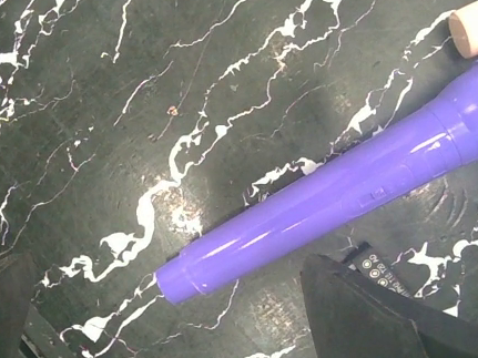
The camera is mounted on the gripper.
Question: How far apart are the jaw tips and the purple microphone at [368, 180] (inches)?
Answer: 5.5 in

